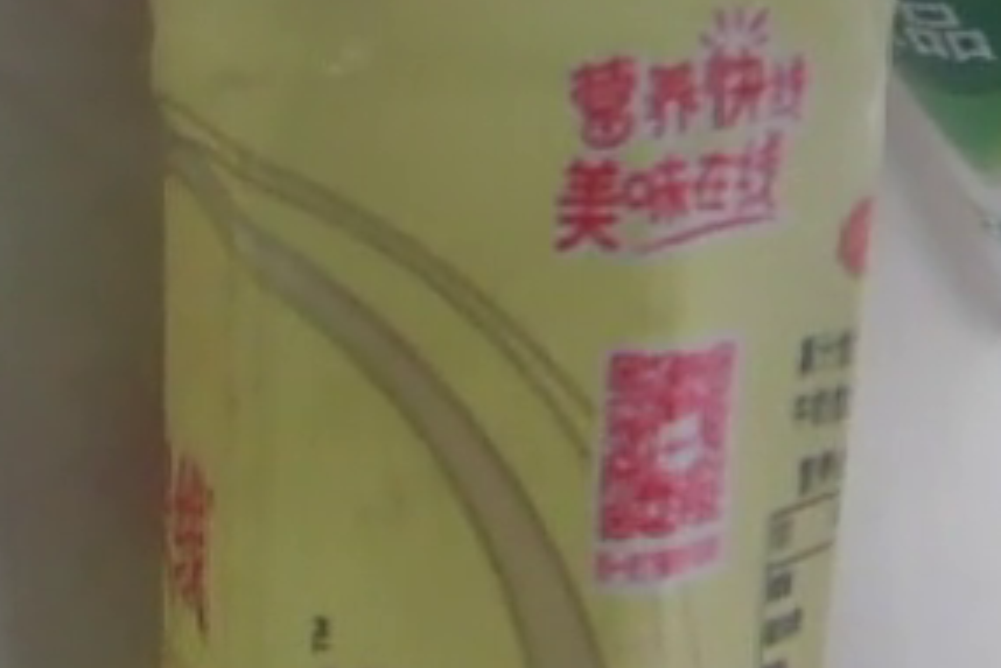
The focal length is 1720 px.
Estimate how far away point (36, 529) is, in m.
0.18
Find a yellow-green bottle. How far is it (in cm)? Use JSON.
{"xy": [516, 641], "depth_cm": 14.1}
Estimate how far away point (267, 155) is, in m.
0.14
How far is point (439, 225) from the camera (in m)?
0.13
